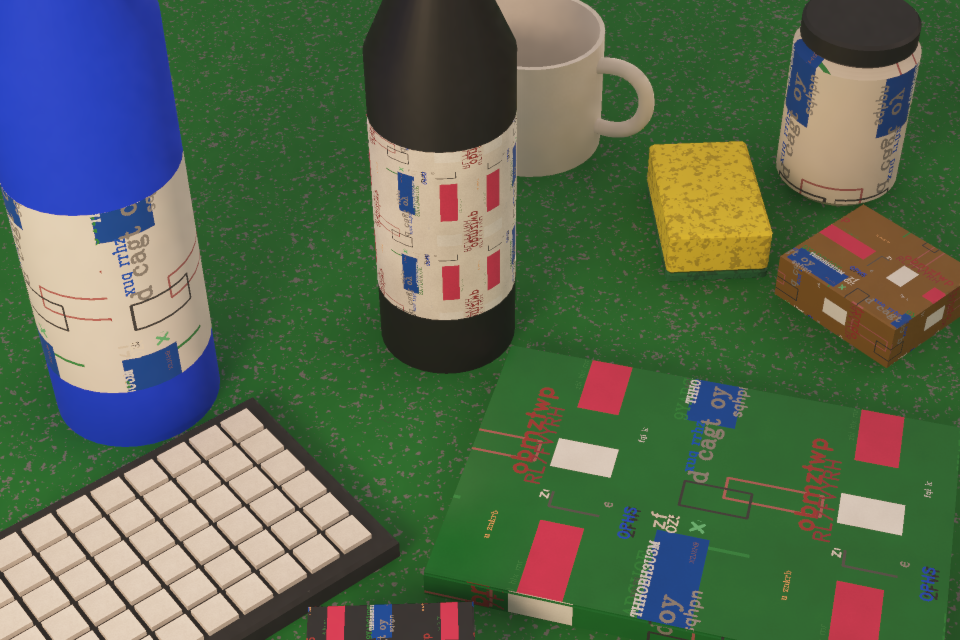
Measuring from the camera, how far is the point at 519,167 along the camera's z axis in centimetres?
101.8

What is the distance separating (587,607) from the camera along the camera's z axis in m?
0.751

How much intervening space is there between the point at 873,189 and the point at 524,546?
1.166ft

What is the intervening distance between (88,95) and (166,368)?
0.171 m

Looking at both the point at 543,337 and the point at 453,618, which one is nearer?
the point at 453,618

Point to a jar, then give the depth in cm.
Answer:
(848,99), 93.9 cm

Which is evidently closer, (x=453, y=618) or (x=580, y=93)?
(x=453, y=618)

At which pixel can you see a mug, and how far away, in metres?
(565, 89), 0.983 metres

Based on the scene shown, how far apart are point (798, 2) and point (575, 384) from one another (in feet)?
1.471

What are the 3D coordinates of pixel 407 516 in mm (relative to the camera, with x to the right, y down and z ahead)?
(-36, 99, 814)

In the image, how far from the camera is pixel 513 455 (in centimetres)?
82.3

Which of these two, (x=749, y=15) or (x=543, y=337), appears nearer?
(x=543, y=337)

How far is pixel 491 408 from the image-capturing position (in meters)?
0.848

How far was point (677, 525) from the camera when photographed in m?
0.788

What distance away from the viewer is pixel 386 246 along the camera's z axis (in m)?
0.848

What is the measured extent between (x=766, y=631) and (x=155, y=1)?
1.313 ft

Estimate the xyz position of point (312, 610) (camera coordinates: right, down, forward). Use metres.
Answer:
(-0.075, 0.131, 0.726)

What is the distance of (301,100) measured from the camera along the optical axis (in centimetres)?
108.7

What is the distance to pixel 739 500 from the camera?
79.9cm
